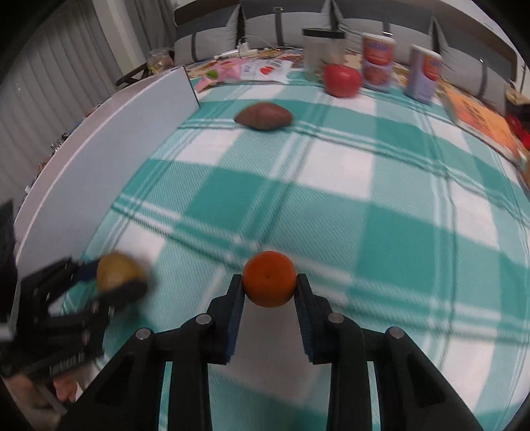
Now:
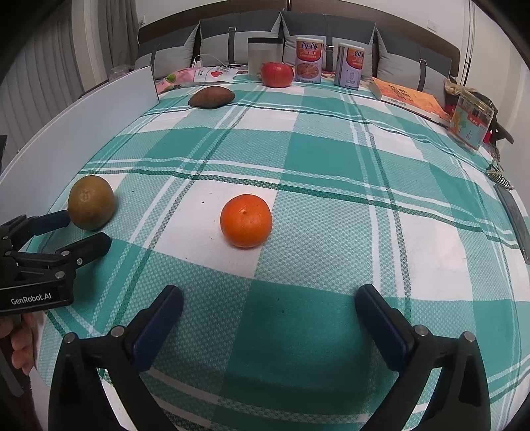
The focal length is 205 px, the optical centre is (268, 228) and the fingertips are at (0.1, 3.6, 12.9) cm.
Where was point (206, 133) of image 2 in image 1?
[260, 187]
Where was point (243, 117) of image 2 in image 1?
[306, 158]
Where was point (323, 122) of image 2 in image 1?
[403, 179]
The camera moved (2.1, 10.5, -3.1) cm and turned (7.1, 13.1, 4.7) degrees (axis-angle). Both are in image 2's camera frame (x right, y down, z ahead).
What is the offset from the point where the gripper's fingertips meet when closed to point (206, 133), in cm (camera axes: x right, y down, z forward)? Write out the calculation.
Same point in image 1: (260, 187)
Lens distortion: too large to triangulate
Depth ≈ 22.7 cm
Right of the camera ≈ -7.7 cm
Down from the camera ≈ -11.8 cm
From the fingertips = (right, down, depth) − fingertips = (-7.7, -11.8, 22.7) − (0.1, 3.6, 12.9) = (-7.8, -15.4, 9.8) cm
Would the fingertips close on that exact spot? no
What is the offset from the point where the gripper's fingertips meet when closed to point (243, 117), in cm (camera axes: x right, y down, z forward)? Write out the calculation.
Same point in image 1: (306, 158)
Lens distortion: too large to triangulate
Depth ≈ 25.3 cm
Right of the camera ≈ -3.4 cm
Down from the camera ≈ -15.4 cm
From the fingertips = (right, down, depth) − fingertips = (-3.4, -15.4, 25.3) − (0.1, 3.6, 12.9) = (-3.5, -19.0, 12.4) cm
Would the fingertips close on that exact spot? no
